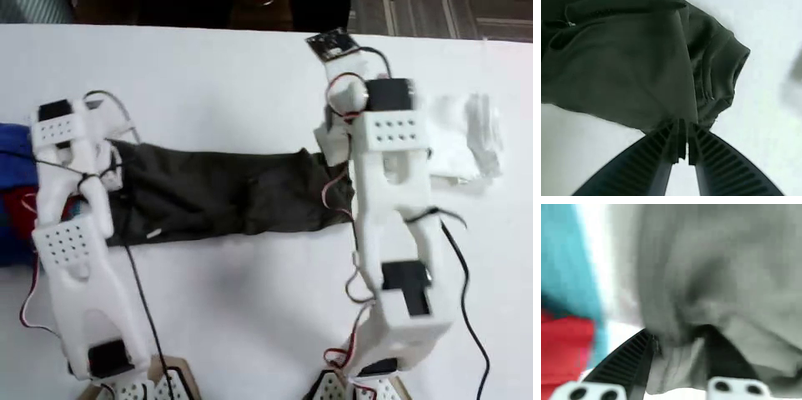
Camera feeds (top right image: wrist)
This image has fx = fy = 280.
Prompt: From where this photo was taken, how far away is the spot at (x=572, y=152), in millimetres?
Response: 257mm

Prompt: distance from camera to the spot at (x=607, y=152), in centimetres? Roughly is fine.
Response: 26cm

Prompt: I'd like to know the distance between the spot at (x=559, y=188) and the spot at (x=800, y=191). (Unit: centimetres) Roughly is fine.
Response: 22cm

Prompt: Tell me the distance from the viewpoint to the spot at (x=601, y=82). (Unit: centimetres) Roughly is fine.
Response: 22cm

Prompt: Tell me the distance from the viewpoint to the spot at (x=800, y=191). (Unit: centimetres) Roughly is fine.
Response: 25cm

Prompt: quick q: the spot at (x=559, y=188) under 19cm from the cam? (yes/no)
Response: No

